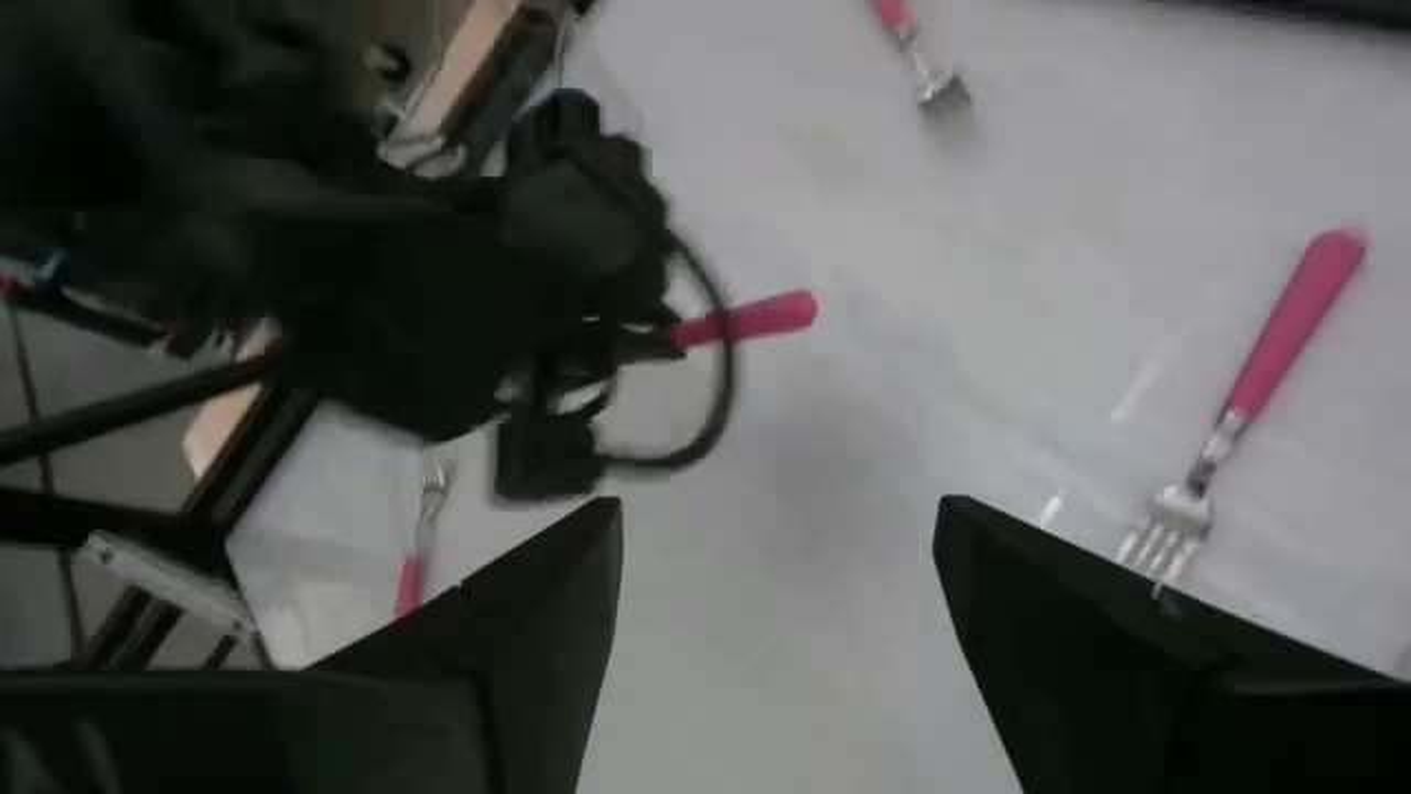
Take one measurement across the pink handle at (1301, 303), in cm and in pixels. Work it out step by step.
Actual size ≈ 9.3 cm
Edges: (1230, 409), (1351, 230)
Size in pixels = √((1351 − 1230)² + (409 − 230)²) = 216 px
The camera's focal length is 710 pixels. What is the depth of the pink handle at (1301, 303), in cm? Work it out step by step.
Distance from the camera = focal length × actual size ÷ size in pixels = 710 × 9.3 ÷ 216 = 30.6 cm
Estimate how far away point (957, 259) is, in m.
0.40
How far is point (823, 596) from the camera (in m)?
0.38
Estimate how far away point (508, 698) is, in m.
0.06
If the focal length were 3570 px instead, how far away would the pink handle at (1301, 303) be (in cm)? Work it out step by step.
Distance from the camera = focal length × actual size ÷ size in pixels = 3570 × 9.3 ÷ 216 = 153.7 cm
